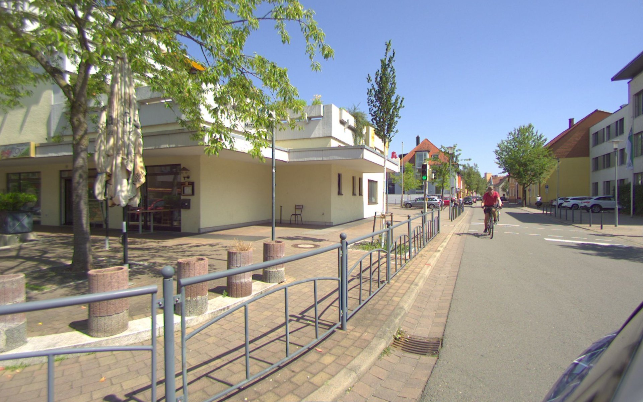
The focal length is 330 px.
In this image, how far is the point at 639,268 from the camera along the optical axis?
7342mm

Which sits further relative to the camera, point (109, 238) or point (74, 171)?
point (109, 238)

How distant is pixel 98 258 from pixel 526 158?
5124cm

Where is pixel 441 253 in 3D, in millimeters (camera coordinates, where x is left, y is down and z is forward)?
(-3221, 1401, 8581)

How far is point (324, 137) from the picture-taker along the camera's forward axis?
15.0 m

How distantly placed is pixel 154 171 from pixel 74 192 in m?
9.43

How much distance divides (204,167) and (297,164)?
4746 mm

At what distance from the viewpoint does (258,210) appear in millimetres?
15065

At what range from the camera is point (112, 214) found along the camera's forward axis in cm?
1342

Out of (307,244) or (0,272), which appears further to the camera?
(307,244)

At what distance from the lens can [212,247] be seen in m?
8.55

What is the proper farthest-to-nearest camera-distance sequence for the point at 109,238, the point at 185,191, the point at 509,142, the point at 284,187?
the point at 509,142
the point at 284,187
the point at 185,191
the point at 109,238

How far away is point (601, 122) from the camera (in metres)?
43.4

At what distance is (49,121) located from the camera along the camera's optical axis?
14923mm

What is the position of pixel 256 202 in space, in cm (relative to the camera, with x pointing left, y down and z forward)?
(272, 23, 1490)

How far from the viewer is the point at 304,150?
513 inches

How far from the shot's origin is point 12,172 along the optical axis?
1618cm

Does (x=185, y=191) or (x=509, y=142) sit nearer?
(x=185, y=191)

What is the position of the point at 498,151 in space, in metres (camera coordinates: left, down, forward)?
(-28.47, -6.83, 52.29)

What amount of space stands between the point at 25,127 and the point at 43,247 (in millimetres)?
10799

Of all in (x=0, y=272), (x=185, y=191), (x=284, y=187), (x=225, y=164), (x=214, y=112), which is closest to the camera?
(x=214, y=112)

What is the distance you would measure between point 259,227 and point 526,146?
1871 inches

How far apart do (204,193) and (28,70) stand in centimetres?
888
